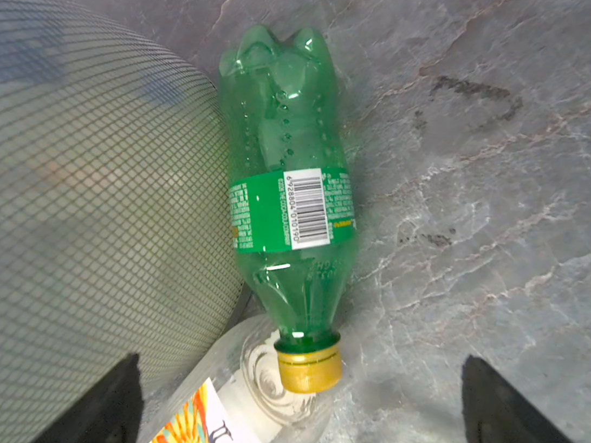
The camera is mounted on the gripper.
How far forward, along the gripper's axis, is the green bottle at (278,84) from the tips of the jaws? A rough figure will do.
Answer: Something like 11 centimetres.
To line the tool tip up with the green bottle, do you move up or down in the image?
Answer: Up, in the camera frame.
